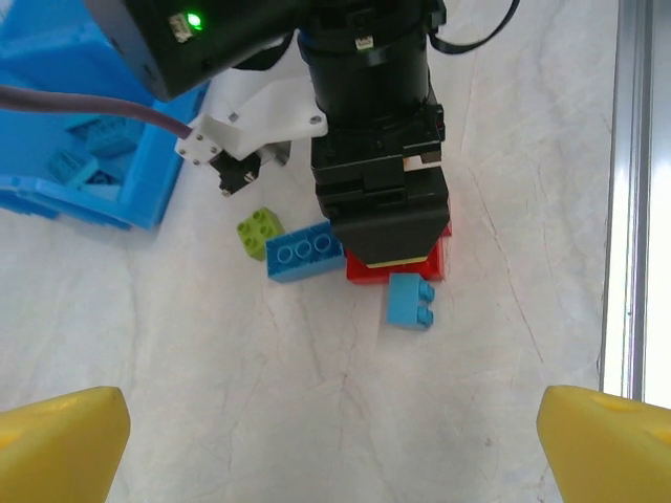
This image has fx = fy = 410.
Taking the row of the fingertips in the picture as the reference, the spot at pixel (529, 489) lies below it.
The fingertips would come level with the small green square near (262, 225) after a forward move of 23.7 cm.
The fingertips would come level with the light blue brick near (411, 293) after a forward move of 15.0 cm.
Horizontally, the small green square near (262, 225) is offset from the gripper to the left.
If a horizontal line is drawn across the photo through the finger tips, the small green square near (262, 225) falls above it.
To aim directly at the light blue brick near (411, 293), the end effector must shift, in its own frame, down.
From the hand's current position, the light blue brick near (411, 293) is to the right.
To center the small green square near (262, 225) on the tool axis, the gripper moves 5.4 cm to the left and 5.3 cm down.
